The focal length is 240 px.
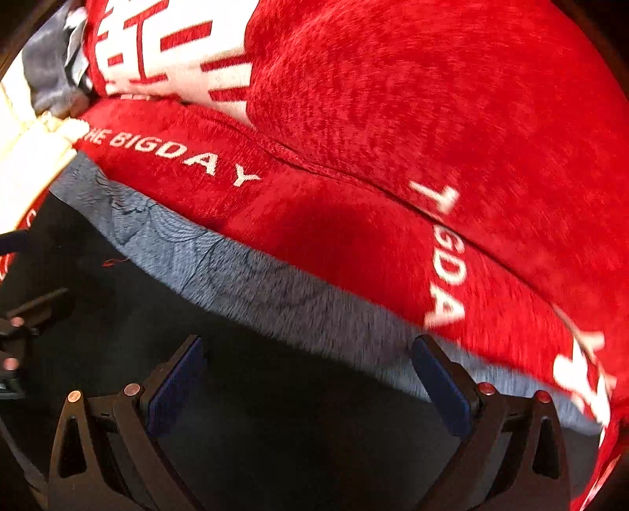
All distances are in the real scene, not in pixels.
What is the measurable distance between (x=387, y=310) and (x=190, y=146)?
0.752 feet

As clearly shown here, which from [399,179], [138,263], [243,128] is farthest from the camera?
[243,128]

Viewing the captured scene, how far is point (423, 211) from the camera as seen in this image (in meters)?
0.171

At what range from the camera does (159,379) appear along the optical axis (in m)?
0.071

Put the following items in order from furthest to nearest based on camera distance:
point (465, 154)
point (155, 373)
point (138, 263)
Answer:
point (138, 263) > point (465, 154) > point (155, 373)

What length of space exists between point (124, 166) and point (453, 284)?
1.043ft

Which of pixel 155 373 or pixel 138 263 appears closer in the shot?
pixel 155 373

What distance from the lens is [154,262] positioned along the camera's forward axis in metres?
0.138

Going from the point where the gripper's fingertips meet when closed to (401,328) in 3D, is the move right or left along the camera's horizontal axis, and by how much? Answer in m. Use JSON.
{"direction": "right", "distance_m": 0.051}

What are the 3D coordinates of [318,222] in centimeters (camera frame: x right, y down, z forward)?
(0.7, -3.3, 17.8)

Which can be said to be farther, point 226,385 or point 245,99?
point 245,99

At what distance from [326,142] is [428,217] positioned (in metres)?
0.107

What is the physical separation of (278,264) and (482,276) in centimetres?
16.5

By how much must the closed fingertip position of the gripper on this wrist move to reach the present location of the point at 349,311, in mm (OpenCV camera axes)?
(21, -13, 1)

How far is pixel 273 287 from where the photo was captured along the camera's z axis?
0.134 m

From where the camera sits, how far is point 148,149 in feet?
0.611

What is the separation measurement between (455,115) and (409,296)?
4.68 inches

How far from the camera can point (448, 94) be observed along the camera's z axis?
0.296ft

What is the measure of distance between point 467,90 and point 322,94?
0.325 ft

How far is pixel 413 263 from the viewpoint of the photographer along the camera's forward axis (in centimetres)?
16.5

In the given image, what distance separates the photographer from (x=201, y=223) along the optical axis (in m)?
0.184

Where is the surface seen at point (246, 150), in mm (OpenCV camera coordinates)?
(-65, -121, 224)

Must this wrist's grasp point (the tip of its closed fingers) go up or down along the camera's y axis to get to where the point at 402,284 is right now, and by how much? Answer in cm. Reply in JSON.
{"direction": "up", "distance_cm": 2.5}

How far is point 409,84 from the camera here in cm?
10.0

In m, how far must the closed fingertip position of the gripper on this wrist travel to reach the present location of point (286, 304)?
0.021

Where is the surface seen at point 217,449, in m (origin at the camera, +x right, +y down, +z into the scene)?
(-0.048, 0.095, 0.093)

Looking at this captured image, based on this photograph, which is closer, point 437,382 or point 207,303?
point 437,382
